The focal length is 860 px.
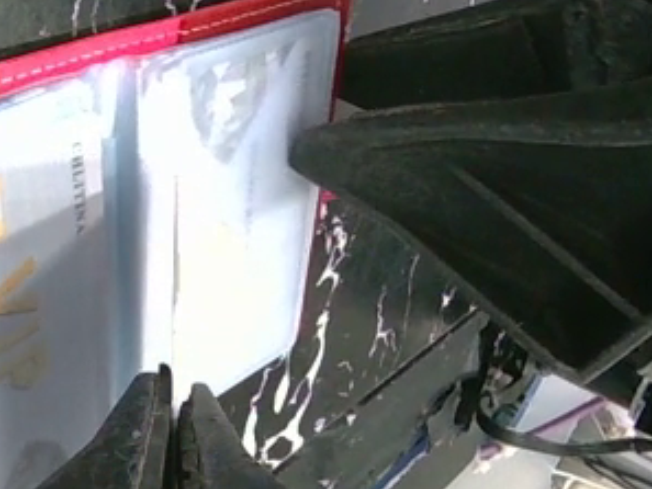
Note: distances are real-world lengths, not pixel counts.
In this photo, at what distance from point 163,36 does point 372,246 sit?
0.142m

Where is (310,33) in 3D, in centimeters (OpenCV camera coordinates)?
(-0.4, -4.6, 19.3)

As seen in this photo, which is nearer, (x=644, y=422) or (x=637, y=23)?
(x=637, y=23)

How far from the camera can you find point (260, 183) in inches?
7.76

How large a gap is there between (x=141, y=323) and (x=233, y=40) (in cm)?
6.1

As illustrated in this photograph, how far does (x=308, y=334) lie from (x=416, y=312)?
86 mm

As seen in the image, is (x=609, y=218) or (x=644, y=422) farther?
(x=644, y=422)

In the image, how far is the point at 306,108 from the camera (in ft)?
0.661

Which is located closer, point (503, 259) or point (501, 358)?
point (503, 259)

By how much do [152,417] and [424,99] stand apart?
5.00 inches

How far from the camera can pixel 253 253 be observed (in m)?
0.206

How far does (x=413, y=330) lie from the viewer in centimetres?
35.7

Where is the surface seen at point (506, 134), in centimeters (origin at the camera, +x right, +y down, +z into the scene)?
(3.4, -2.1, 17.6)

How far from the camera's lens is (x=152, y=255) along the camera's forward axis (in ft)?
0.570

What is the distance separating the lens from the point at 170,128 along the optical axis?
16.5cm

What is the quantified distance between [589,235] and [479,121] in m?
0.035

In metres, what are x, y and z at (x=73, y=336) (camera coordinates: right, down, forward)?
(-0.049, 0.018, 0.162)

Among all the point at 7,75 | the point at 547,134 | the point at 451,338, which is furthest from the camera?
the point at 451,338

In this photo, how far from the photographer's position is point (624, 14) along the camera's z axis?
192 mm

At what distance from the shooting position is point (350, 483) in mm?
368

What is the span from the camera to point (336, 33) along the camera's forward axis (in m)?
0.203

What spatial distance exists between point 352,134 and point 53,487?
11.9cm

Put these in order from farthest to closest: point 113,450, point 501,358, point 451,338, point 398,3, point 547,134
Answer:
1. point 501,358
2. point 451,338
3. point 398,3
4. point 547,134
5. point 113,450
